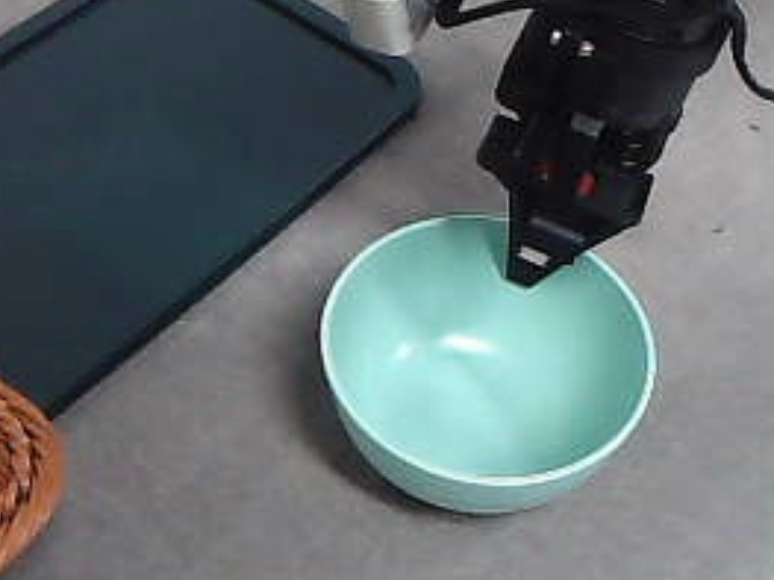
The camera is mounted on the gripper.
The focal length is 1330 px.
Q: Can I get the width of the bowl?
A) 20.7 cm B) 12.1 cm
A: B) 12.1 cm
Q: How far apart are the dark tray at column 69, row 151 and the bowl at column 492, row 366 in real space, point to point?
A) 20.8 cm B) 10.8 cm
A: A) 20.8 cm
Q: i need the depth for the bowl
A) 119.1 cm B) 34.7 cm C) 52.3 cm D) 78.9 cm
A: C) 52.3 cm
